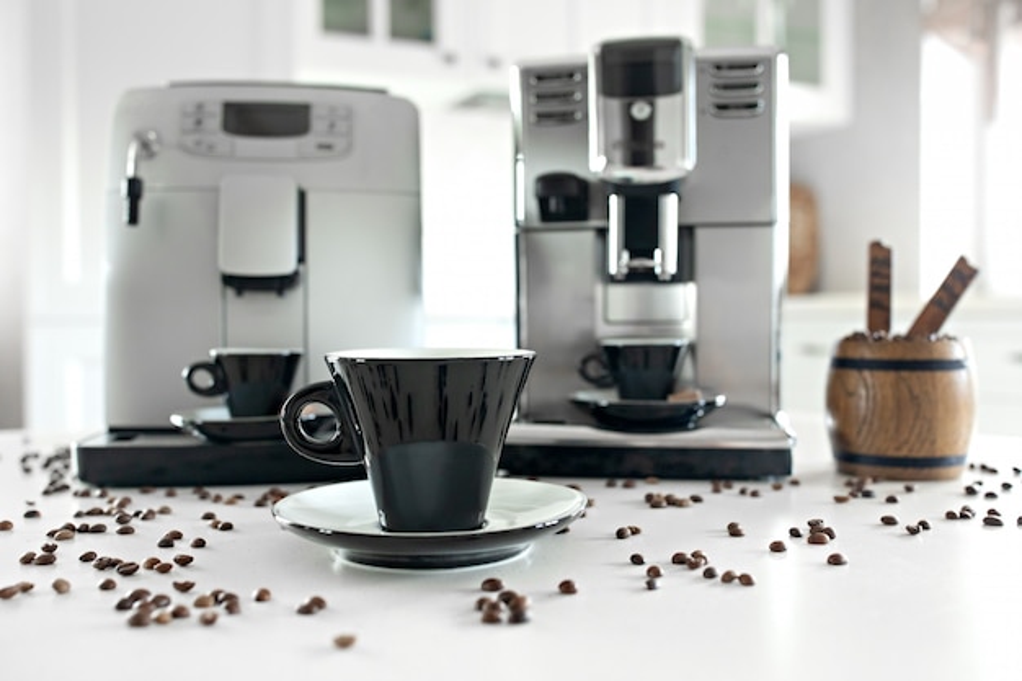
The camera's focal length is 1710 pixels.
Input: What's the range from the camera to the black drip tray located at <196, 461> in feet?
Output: 4.1 feet
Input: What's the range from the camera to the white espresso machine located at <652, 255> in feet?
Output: 4.5 feet
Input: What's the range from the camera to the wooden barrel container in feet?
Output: 4.2 feet
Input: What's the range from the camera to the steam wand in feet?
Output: 4.4 feet
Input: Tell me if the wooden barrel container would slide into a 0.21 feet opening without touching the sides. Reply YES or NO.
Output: NO
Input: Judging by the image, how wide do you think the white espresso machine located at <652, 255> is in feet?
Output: 0.7 feet
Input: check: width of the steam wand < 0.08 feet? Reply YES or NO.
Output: YES
